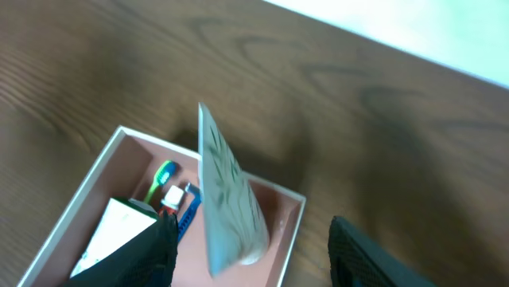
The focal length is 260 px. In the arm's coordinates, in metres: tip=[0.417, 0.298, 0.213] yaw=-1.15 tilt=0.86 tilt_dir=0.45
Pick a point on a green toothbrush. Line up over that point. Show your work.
Green toothbrush: pixel (167, 171)
Spot straight below the gripper: (258, 252)
Gap right in the image: about -0.108 m
Gap up in the image: about 0.088 m
Image right, in the arm's axes = (cos(yaw), sin(yaw)) = (cos(-1.15), sin(-1.15)) = (0.408, -0.913)
Image up, in the arm's axes = (-sin(yaw), cos(yaw)) = (0.913, 0.408)
Move = gap right * image right + gap up * image up = -0.108 * (0.408, -0.913) + 0.088 * (0.913, 0.408) = (0.036, 0.135) m
Target = tip + move = (0.417, 0.298) + (0.036, 0.135) = (0.453, 0.433) m
Distance to move = sqrt(0.036^2 + 0.135^2) = 0.140 m
Lined up before moving (within 0.02 m)? 0.140 >= 0.02, so no
